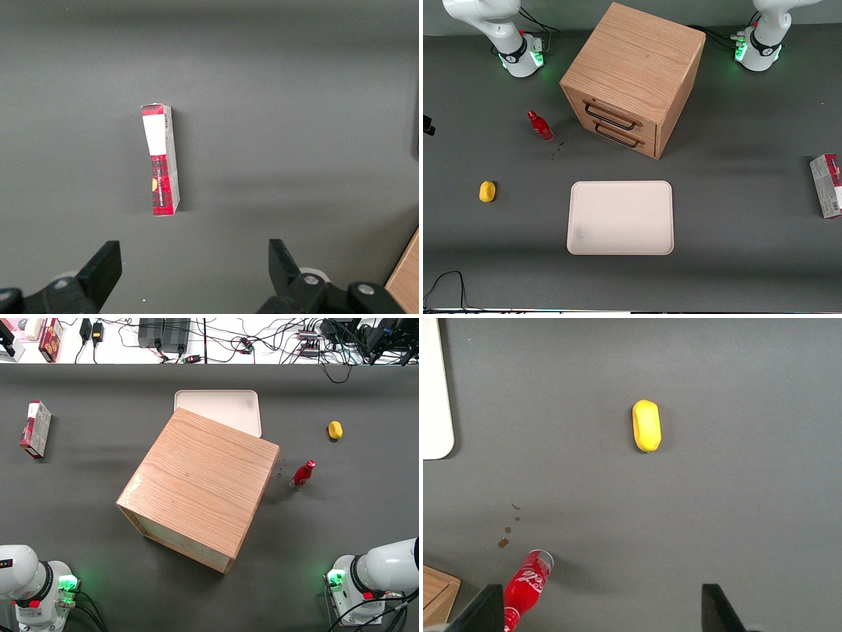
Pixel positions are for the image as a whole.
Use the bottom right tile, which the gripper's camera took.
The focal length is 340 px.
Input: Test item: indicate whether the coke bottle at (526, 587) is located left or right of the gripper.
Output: left
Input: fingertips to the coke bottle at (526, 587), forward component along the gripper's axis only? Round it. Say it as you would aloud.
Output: thirteen inches
